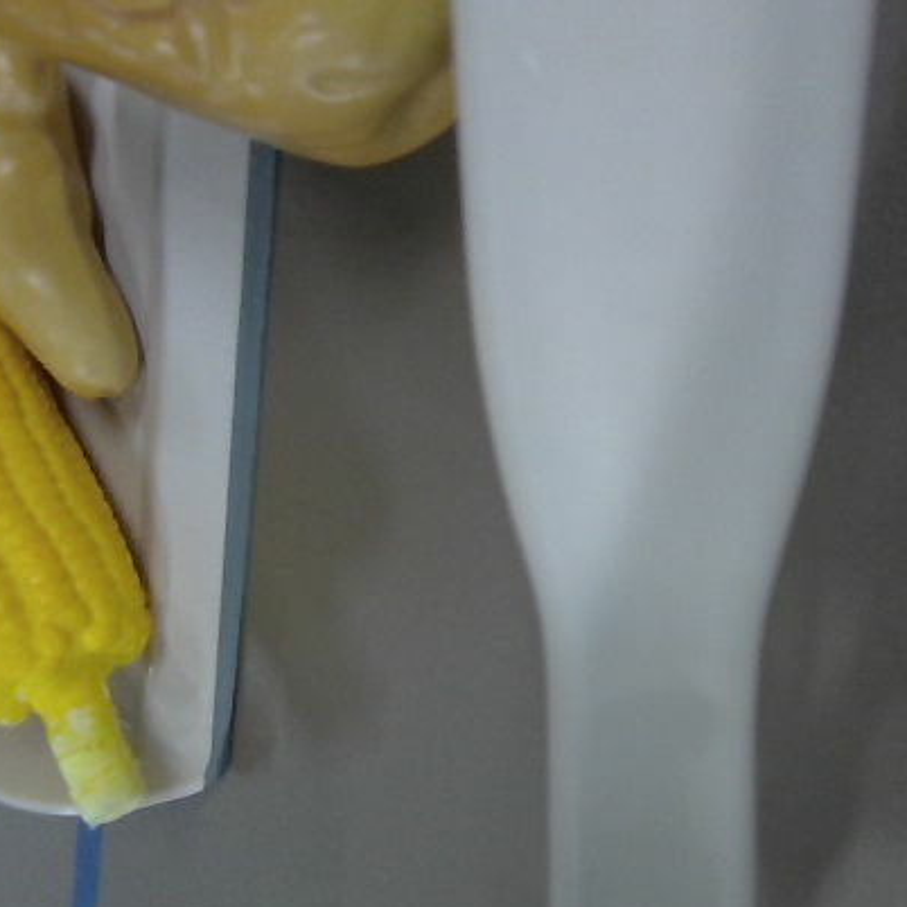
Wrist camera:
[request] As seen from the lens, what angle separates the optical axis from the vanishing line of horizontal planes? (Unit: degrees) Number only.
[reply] 54
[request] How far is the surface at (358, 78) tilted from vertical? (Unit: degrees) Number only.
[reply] 52
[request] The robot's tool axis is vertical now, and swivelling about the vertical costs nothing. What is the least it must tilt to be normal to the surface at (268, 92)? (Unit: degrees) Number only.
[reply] 22
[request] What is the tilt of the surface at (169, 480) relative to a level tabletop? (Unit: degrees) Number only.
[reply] 7
